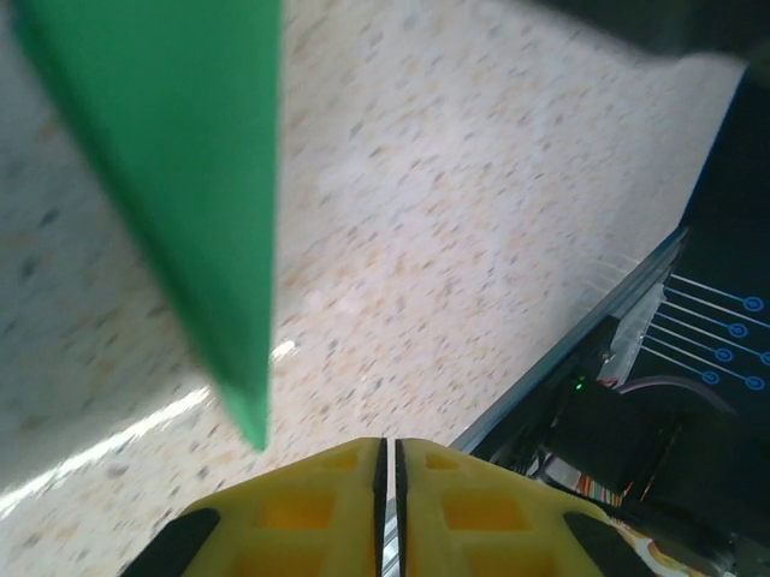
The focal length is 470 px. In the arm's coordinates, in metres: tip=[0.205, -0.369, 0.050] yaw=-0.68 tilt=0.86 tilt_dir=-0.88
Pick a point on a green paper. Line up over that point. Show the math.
Green paper: pixel (161, 84)
Where the gripper would land: (271, 364)
Error right in the image ≈ -0.009 m
Error up in the image ≈ 0.066 m
Image right, in the arm's axes = (cos(yaw), sin(yaw)) = (cos(-0.68), sin(-0.68)) = (0.778, -0.629)
Image up, in the arm's axes = (-sin(yaw), cos(yaw)) = (0.629, 0.778)
Move = error right * image right + error up * image up = -0.009 * (0.778, -0.629) + 0.066 * (0.629, 0.778) = (0.035, 0.057) m
Target = tip + move = (0.205, -0.369) + (0.035, 0.057) = (0.240, -0.312) m
Length of the move = sqrt(0.035^2 + 0.057^2) = 0.067 m
Already lined up (within 0.02 m)? 0.067 >= 0.02, so no
